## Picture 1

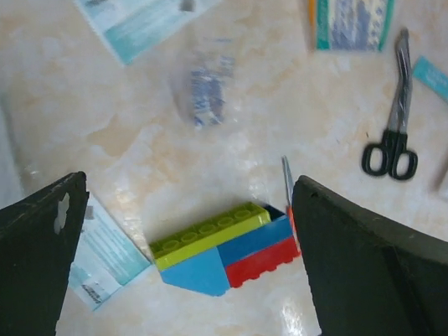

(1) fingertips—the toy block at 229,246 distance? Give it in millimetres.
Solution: 150
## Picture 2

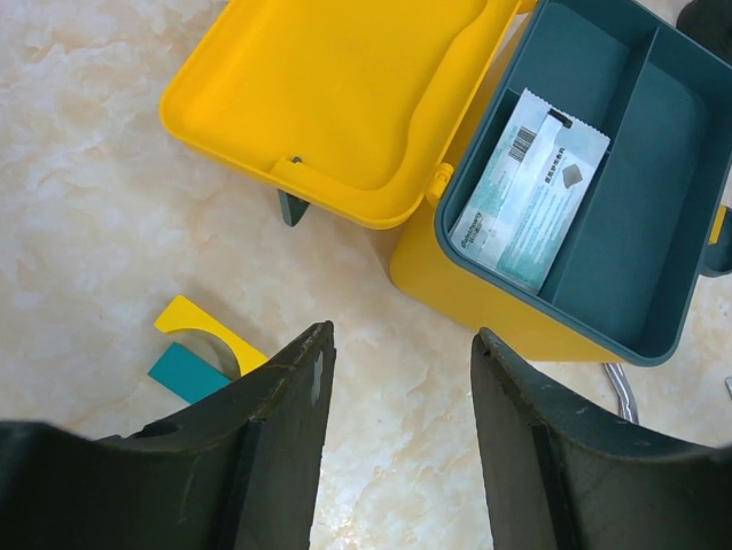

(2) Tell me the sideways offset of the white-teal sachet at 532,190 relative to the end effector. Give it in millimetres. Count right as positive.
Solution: 76
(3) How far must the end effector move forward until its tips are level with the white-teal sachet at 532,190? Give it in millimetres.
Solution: 137
